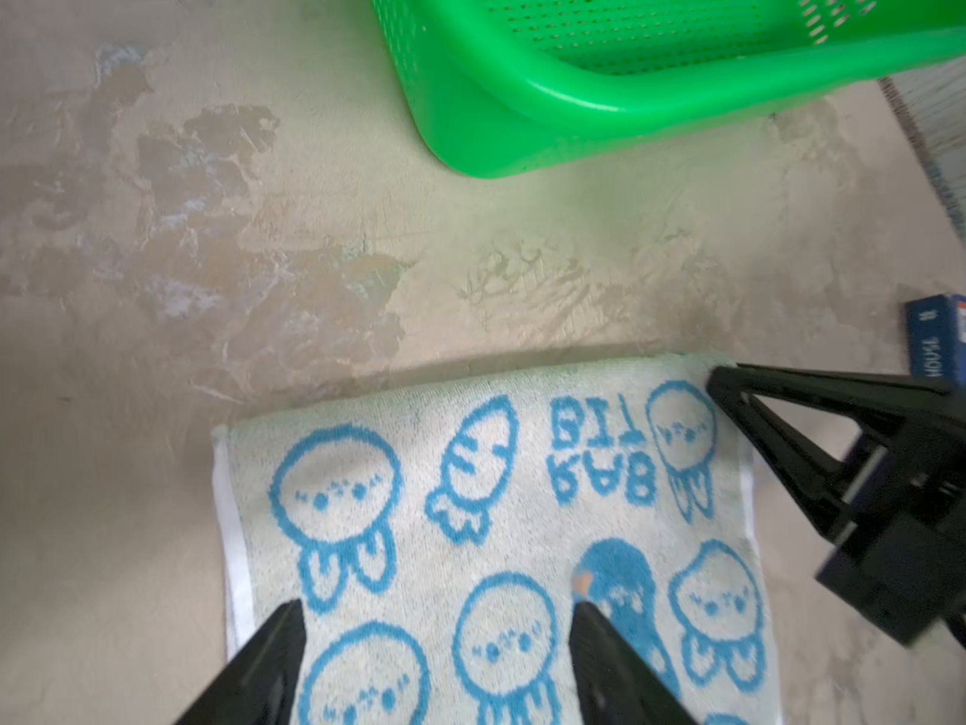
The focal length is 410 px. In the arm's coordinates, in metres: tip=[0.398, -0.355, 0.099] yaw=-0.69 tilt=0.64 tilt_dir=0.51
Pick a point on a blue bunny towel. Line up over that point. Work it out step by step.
Blue bunny towel: at (447, 509)
Going straight down, the gripper lands at: (384, 503)
Error right in the picture ≈ 0.028 m
Error up in the picture ≈ -0.004 m
Picture right, in the arm's axes = (cos(yaw), sin(yaw)) = (cos(-0.69), sin(-0.69)) = (0.771, -0.637)
Picture up, in the arm's axes = (-sin(yaw), cos(yaw)) = (0.637, 0.771)
Move = error right × picture right + error up × picture up = 0.028 × (0.771, -0.637) + (-0.004) × (0.637, 0.771) = (0.019, -0.021) m
New position = tip + move = (0.398, -0.355) + (0.019, -0.021) = (0.417, -0.376) m
Distance to move = √(0.019² + (-0.021)²) = 0.028 m
Lined up to begin with (within 0.02 m)? 0.028 ≥ 0.02, so no
